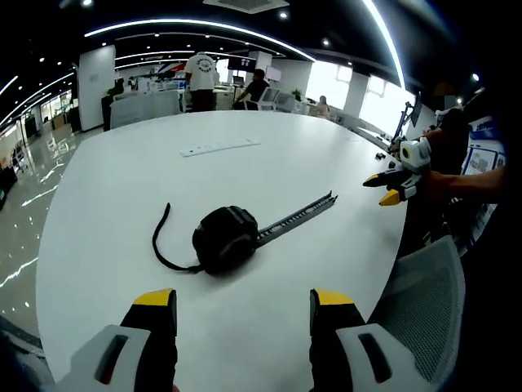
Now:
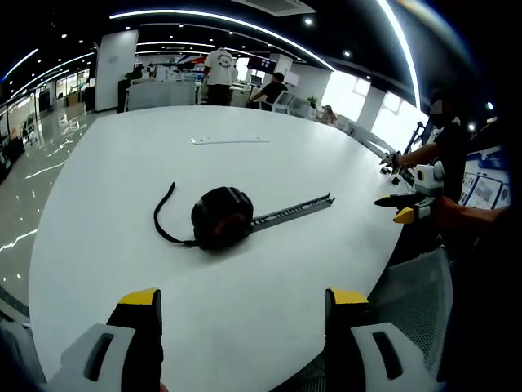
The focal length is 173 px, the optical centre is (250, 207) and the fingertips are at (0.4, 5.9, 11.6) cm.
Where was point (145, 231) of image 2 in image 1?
[145, 260]
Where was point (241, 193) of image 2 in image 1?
[242, 210]
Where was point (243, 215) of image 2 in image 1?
[248, 234]
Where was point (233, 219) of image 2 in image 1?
[238, 242]
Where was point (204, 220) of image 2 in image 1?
[207, 245]
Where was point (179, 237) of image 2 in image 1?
[182, 264]
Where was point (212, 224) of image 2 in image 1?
[216, 248]
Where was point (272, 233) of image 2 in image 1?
[278, 244]
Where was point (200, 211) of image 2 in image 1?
[201, 236]
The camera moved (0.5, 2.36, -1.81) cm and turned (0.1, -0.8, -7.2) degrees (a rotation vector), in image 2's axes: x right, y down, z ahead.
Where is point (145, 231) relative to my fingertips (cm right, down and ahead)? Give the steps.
Same point in image 1: (145, 260)
Lens distortion: too large to triangulate
Depth by eye ≈ 23.9 cm
Right of the camera ≈ -16.9 cm
Down from the camera ≈ 3.8 cm
Offset = (right, down, depth) − fingertips = (-16.9, 3.8, 23.9) − (0.4, 5.9, 11.6) = (-17.3, -2.1, 12.3) cm
Between the fingers? no
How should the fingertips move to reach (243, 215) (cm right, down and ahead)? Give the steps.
Same point in image 1: (248, 234)
Lens distortion: small
Corrected for the turn = (248, 234) rotated by (-0.1, 0.8, 7.2) degrees = (247, 234)
Shift in y = 234 − 215 = 19 px
Pixels from centre = 234 − 207 = 27 px
Depth = (focal length × move down − pixels from centre × move ahead) / shift = (173 × 2.36 − 27 × (-1.81)) / 19 = (408.28 − (-48.87)) / 19 = 457.15 / 19 = 24.1 cm
Right of the camera = (x − centre x) × depth / focal length = (243 − 250) × 24.1 / 173 = -1.0 cm
Down from the camera = (y − centre y) × depth / focal length = (215 − 207) × 24.1 / 173 = 1.1 cm
Offset = (right, down, depth) − fingertips = (-1.0, 1.1, 24.1) − (0.4, 5.9, 11.6) = (-1.4, -4.8, 12.5) cm
Between the fingers? no
